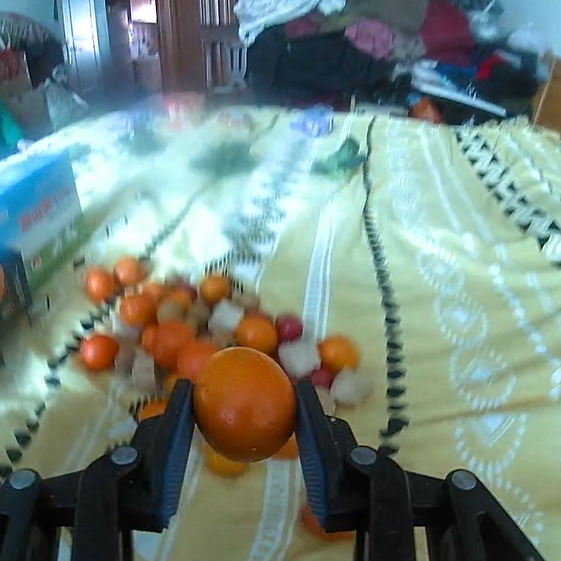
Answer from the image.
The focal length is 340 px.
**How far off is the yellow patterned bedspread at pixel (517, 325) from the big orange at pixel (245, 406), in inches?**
Roughly 15.1 in in a straight line.

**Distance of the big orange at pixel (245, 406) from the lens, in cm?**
Maybe 10.0 cm.

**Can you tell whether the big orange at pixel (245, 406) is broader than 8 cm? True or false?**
False

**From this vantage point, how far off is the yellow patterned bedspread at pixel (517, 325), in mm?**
Looks like 302 mm.

